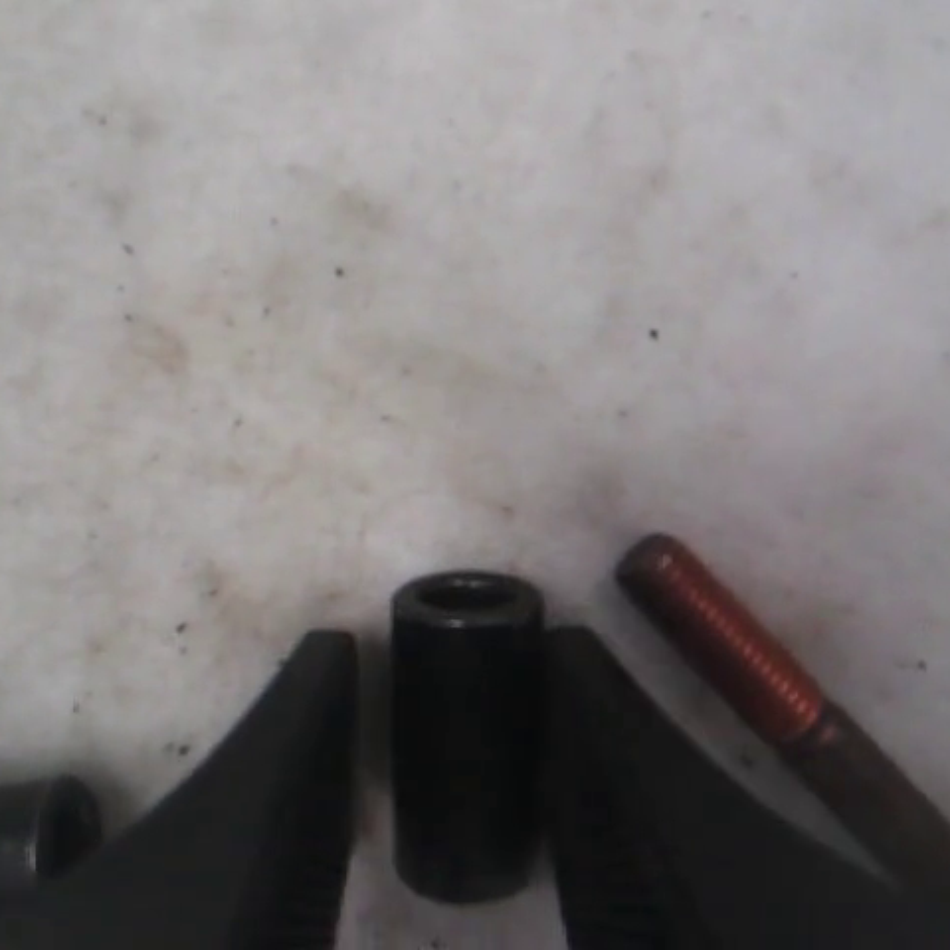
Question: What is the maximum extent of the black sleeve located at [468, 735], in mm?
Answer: 37 mm

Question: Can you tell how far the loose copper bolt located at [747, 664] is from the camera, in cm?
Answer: 11.3 cm

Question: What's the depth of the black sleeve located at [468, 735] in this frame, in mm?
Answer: 106 mm

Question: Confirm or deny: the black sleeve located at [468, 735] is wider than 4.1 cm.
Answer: no

